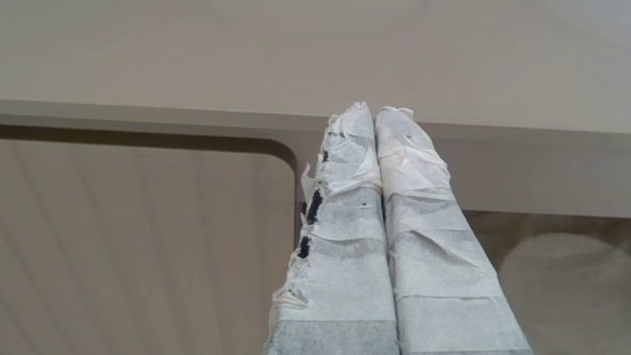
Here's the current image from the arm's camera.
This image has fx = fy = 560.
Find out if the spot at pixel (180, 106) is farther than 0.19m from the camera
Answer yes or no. yes
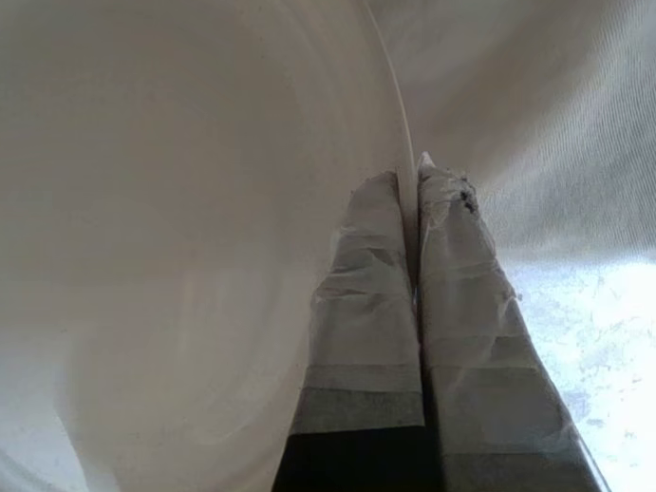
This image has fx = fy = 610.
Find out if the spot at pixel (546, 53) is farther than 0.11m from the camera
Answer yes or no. yes
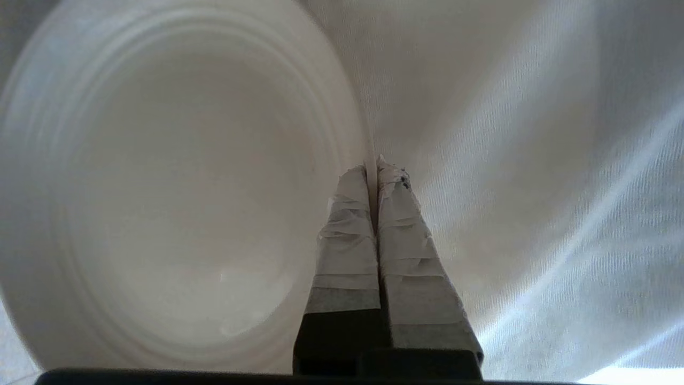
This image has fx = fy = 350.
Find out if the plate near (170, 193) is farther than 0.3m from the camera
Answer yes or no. no
